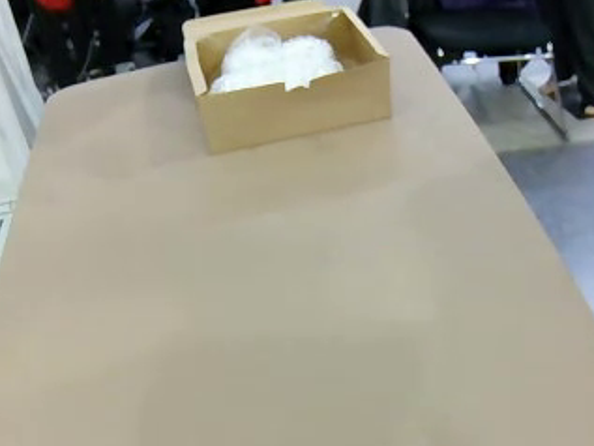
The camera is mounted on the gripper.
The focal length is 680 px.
Could you tell me how far apart the point at x=566, y=64 and the box seen at x=295, y=111 really are?
2.004 m
Where along the depth axis is the bundles seen at x=276, y=60, counting from the camera?
0.874 m
closest to cam between the point at x=92, y=60 and the box seen at x=295, y=111?
the box seen at x=295, y=111
